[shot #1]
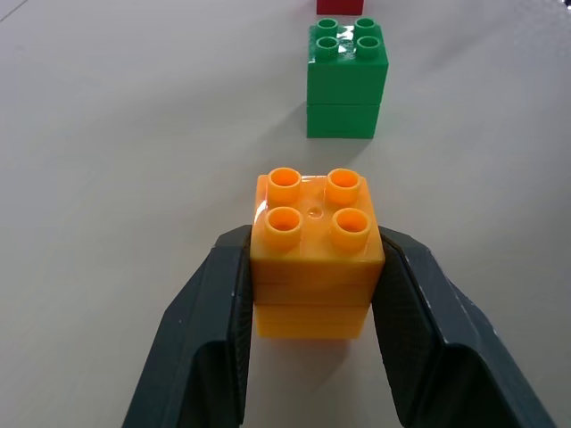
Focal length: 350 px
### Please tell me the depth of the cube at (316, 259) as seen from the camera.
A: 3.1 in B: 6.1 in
A

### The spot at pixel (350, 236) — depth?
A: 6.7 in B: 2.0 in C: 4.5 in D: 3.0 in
D

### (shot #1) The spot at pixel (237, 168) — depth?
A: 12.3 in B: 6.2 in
B

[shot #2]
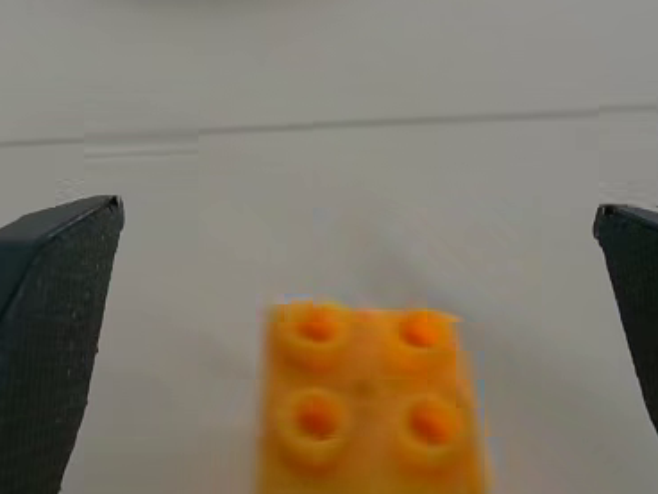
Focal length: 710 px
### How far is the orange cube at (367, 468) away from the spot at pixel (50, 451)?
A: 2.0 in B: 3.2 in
A

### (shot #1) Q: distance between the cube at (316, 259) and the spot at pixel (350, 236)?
0.4 in

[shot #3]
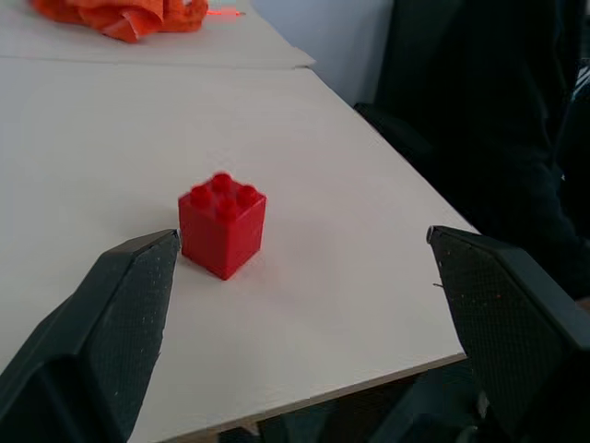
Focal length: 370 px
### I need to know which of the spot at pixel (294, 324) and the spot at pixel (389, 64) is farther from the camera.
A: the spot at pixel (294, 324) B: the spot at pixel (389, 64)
B

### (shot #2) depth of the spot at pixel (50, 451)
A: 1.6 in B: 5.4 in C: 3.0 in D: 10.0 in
C

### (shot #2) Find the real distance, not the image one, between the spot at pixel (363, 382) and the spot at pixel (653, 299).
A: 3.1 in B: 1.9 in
B

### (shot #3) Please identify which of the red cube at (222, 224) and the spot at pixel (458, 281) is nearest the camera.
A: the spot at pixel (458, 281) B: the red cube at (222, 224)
A

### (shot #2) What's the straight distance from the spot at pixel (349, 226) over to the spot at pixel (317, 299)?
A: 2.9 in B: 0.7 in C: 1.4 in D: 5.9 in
C

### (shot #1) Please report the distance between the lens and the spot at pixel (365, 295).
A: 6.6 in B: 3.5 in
B

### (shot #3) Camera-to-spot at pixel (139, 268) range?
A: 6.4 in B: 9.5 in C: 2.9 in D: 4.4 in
C

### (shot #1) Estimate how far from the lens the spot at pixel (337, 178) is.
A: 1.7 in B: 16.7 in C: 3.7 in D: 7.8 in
C

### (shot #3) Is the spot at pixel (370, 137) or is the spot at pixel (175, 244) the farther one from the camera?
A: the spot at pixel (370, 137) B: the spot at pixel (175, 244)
A

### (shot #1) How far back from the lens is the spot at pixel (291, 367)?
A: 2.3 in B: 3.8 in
B

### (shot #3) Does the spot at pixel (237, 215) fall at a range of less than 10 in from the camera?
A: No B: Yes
B

